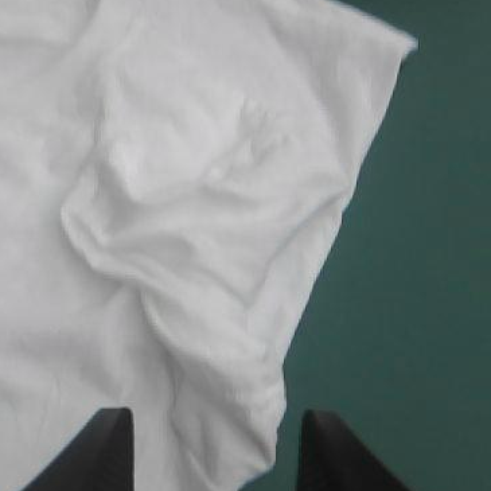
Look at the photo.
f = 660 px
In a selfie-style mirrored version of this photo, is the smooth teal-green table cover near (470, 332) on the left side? yes
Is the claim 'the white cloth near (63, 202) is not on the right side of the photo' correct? yes
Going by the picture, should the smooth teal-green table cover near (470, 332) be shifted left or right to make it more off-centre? right
